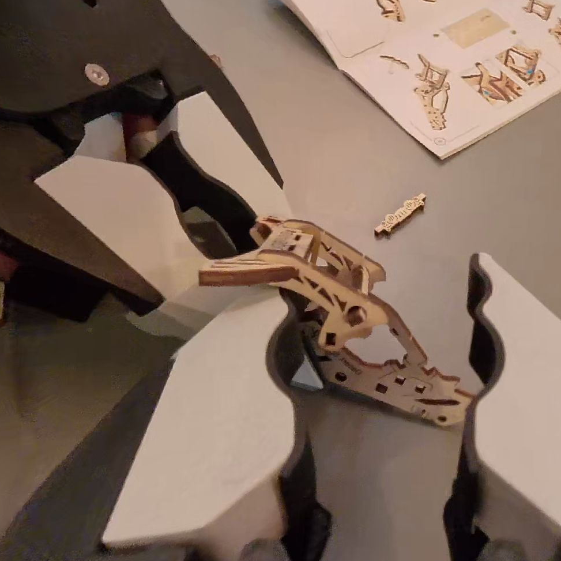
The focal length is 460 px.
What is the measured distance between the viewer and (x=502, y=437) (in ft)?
0.222

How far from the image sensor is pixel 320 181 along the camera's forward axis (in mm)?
236

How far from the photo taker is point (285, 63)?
0.282 metres

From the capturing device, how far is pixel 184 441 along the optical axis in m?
0.078

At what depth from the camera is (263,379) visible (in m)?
0.088

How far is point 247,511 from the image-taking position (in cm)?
6.6

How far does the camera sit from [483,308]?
9.8 cm

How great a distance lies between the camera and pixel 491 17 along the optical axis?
0.916 ft

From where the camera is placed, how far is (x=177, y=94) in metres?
0.160
